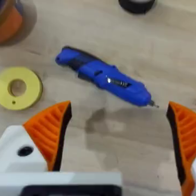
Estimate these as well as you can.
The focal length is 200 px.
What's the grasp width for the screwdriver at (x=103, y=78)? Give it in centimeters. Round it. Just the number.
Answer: 5
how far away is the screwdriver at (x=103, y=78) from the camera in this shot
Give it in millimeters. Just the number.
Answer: 377
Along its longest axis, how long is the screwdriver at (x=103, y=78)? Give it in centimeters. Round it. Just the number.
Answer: 20
